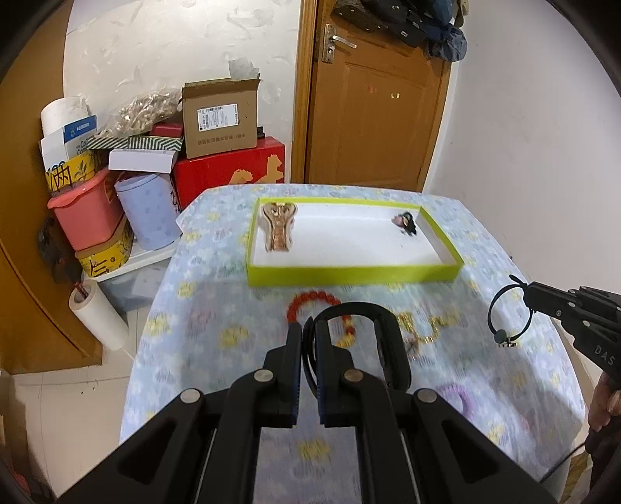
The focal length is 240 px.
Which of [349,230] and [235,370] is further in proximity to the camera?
[349,230]

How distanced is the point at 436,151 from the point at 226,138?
4.185ft

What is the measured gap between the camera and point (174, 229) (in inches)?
27.85

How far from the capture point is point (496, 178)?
37.00 inches

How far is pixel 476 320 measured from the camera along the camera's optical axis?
0.800 ft

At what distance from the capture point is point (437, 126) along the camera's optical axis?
43.34 inches

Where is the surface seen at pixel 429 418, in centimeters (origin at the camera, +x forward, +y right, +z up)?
(5.0, 3.4, -4.2)

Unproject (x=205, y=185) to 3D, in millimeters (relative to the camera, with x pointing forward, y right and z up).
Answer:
(732, -348, 277)

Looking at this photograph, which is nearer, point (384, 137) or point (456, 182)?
point (384, 137)

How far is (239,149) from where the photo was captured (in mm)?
719

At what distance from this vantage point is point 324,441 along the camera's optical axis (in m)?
0.151

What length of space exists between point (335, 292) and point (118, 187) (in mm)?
708

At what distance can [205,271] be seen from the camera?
277 mm

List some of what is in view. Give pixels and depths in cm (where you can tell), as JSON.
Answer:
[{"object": "small black clip", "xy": [406, 224], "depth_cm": 36.3}, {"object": "pink tub", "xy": [84, 209]}, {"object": "yellow-green tray", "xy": [349, 274], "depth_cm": 26.3}, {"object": "paper roll", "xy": [99, 314]}, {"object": "wooden door", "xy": [373, 104], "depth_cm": 89.0}, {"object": "wide black band", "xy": [384, 341]}]

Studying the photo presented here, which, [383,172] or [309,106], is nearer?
[309,106]

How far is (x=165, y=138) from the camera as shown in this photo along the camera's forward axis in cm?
53.3

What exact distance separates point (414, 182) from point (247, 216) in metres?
1.339

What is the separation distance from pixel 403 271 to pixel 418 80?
122.7 cm
